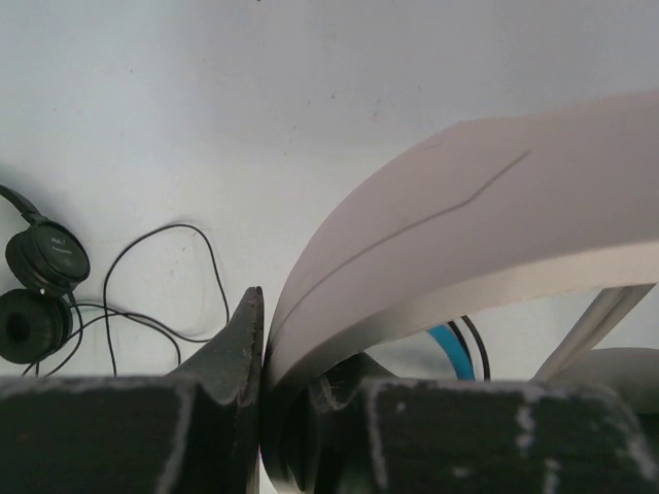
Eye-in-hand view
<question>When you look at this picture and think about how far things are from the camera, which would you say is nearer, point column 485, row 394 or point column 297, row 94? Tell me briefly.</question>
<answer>Point column 485, row 394, it seems.</answer>
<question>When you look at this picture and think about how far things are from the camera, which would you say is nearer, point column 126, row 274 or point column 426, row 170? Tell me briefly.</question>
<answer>Point column 426, row 170, it seems.</answer>
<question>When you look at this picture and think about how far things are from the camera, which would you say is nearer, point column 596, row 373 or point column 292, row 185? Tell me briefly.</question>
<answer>Point column 596, row 373, it seems.</answer>
